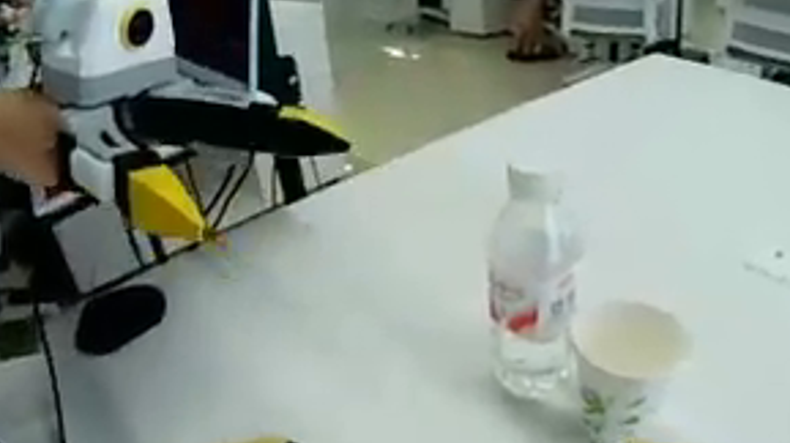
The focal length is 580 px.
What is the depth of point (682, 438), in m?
0.345
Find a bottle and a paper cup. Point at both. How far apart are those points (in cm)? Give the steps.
Bottle: at (537, 239), depth ≈ 34.2 cm
Paper cup: at (632, 343), depth ≈ 33.2 cm
Difference in the image plane ≈ 8.8 cm
Depth difference = 34.2 − 33.2 = 1.0 cm
Straight-line distance = √(difference in the image plane² + depth difference²) = √(8.8² + 1.0²) = 8.9 cm
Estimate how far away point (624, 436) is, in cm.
33.8
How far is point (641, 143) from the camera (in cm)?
76.4
